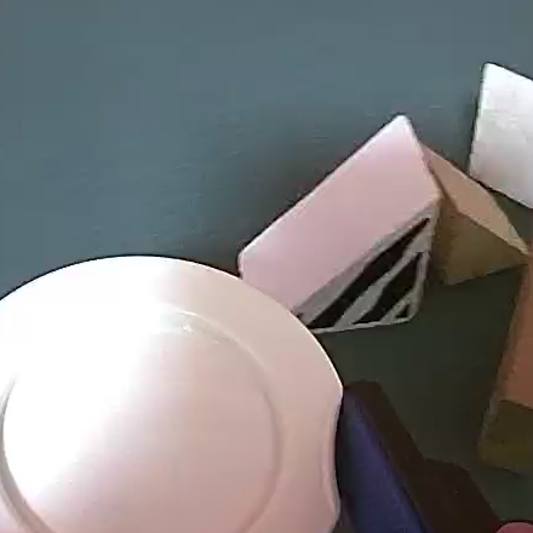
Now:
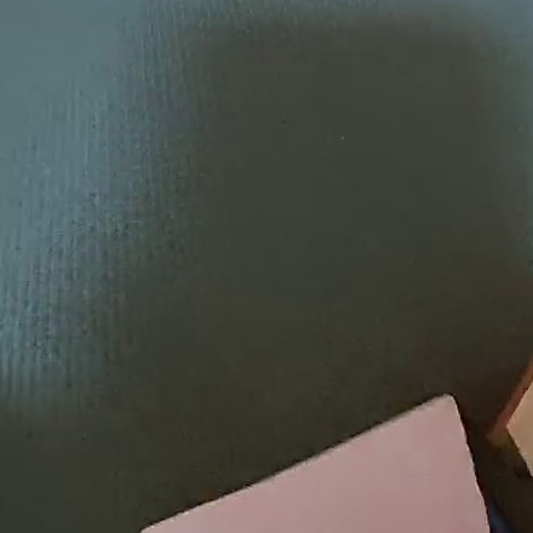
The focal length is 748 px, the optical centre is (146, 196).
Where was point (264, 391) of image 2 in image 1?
[255, 187]
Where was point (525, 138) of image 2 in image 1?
[427, 68]
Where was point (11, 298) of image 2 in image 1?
[100, 152]
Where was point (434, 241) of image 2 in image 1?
[362, 117]
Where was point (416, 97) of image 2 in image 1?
[355, 50]
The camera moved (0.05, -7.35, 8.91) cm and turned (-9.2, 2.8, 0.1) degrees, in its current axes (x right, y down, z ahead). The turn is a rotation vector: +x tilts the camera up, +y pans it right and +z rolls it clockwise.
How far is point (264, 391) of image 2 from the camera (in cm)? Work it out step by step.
Match in image 1: (255, 187)
Lens distortion: too large to triangulate
Depth by eye ~ 13.0 cm
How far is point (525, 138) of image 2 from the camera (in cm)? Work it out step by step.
Match in image 1: (427, 68)
Lens distortion: too large to triangulate
Depth by eye ~ 15.9 cm
